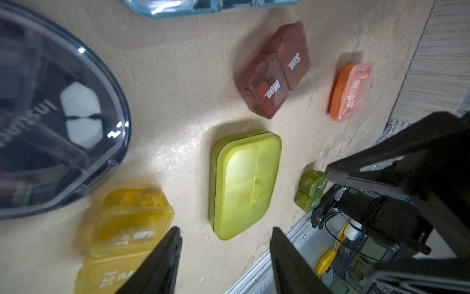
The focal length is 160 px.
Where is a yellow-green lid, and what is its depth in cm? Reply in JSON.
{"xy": [245, 155], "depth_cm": 13.2}
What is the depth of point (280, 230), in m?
0.092
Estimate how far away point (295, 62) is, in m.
0.122
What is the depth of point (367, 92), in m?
0.291
